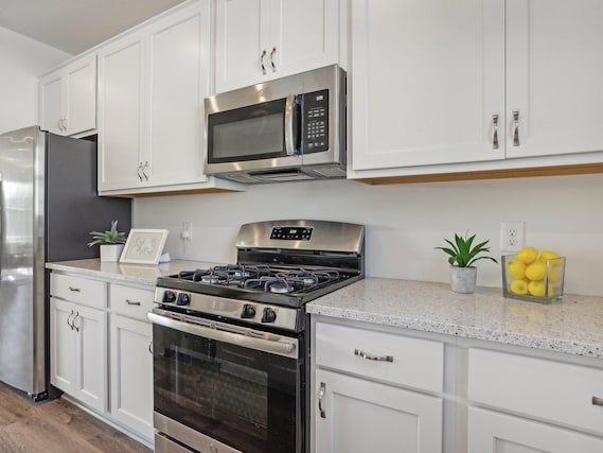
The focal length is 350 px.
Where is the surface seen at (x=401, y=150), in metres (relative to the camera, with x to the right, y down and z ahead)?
(0.39, -0.30, 1.37)

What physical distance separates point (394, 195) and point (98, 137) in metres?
2.13

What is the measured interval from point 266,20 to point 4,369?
2.80 metres

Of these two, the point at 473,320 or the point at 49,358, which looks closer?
the point at 473,320

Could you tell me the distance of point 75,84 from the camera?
102 inches

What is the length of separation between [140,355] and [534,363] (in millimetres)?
1667

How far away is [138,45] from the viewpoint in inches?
86.6

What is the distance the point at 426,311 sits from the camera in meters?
1.12

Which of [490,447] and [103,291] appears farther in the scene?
[103,291]

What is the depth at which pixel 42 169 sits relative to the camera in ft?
7.18

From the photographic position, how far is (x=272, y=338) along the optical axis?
1226 millimetres

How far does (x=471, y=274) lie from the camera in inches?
54.2

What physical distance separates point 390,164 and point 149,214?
79.4 inches

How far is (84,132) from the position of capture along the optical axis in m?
2.56

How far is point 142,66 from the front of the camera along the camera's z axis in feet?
7.15

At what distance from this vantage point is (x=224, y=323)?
1360 millimetres

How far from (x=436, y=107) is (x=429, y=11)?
0.36m

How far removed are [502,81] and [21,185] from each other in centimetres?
271

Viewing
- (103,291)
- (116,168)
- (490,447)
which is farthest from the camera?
(116,168)

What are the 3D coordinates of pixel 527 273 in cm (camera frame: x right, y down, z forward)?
(79, 16, 123)

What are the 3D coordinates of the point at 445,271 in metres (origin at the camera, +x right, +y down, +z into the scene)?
(0.65, 0.20, 1.59)

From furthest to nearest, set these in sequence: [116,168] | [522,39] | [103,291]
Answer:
1. [116,168]
2. [103,291]
3. [522,39]

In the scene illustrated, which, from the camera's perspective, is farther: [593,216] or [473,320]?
[593,216]
